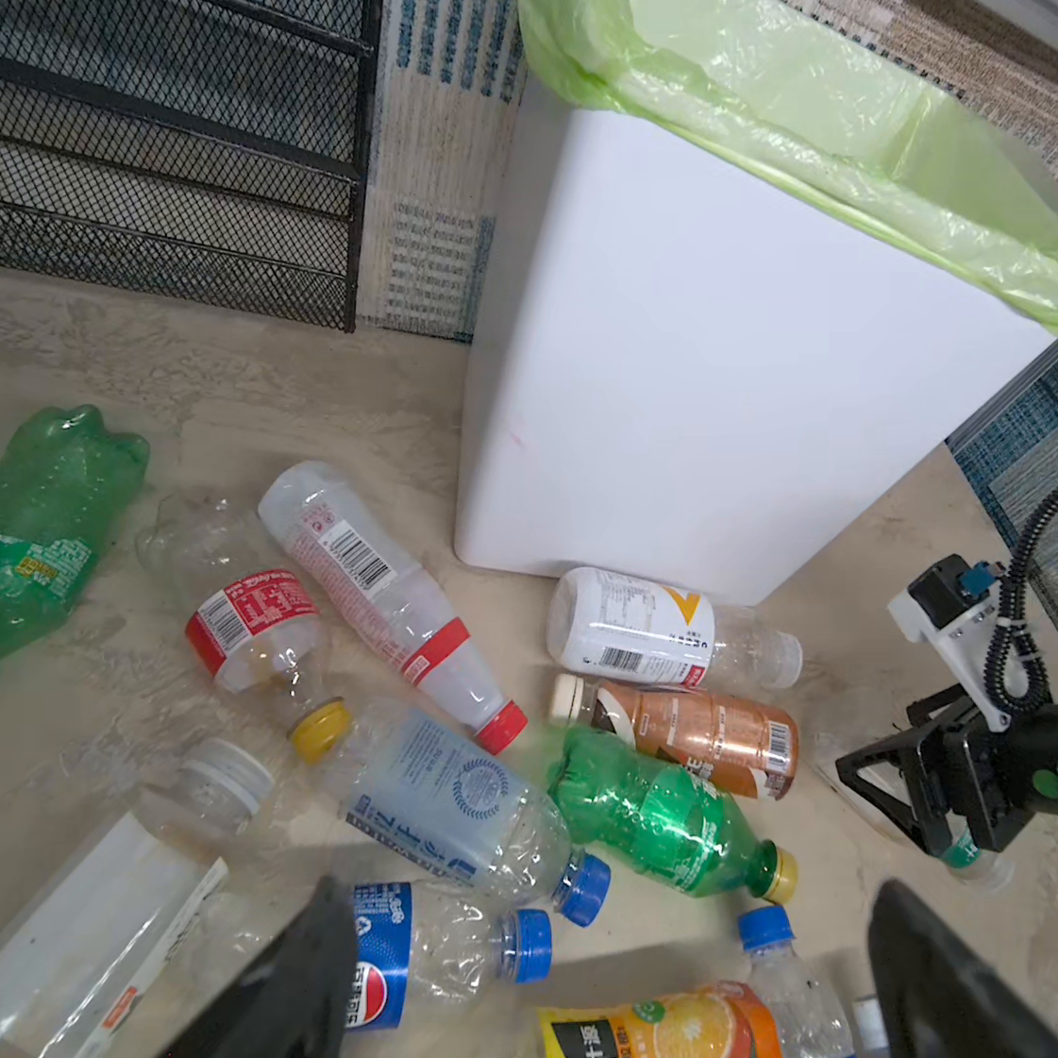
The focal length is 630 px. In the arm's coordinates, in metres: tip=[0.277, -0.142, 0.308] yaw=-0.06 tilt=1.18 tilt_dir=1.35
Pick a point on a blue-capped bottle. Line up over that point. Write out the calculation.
Blue-capped bottle: pixel (428, 952)
Where the gripper would land: (390, 1041)
Gap right in the picture ~ 0.003 m
Gap up in the picture ~ 0.027 m
Picture right, in the arm's axes = (cos(yaw), sin(yaw)) = (cos(-0.06), sin(-0.06)) = (0.998, -0.060)
Picture up, in the arm's axes = (-sin(yaw), cos(yaw)) = (0.060, 0.998)
Move = gap right * picture right + gap up * picture up = 0.003 * (0.998, -0.060) + 0.027 * (0.060, 0.998) = (0.005, 0.027) m
Goal = tip + move = (0.277, -0.142) + (0.005, 0.027) = (0.282, -0.115) m
Distance to move = sqrt(0.005**2 + 0.027**2) = 0.027 m
Lined up before the move (within 0.02 m)? 0.027 >= 0.02, so no
